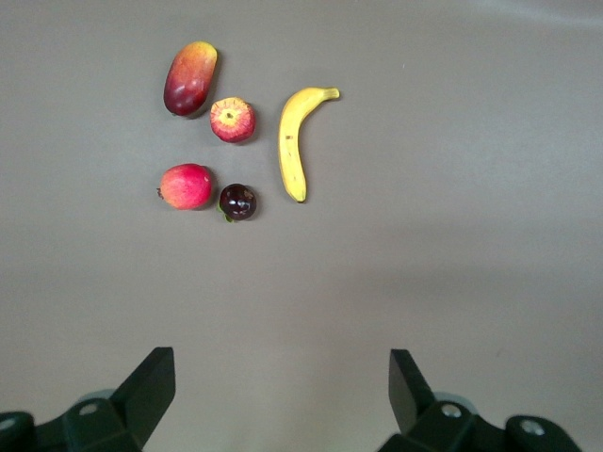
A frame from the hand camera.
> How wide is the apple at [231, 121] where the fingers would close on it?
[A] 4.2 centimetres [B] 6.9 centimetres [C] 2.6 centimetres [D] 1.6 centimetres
[B]
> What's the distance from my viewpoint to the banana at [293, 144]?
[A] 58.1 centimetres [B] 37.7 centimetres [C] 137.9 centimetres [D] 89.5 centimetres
[A]
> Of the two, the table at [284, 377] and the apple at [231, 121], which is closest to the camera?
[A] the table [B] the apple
[B]
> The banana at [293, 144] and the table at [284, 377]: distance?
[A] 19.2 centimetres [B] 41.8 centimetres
[B]
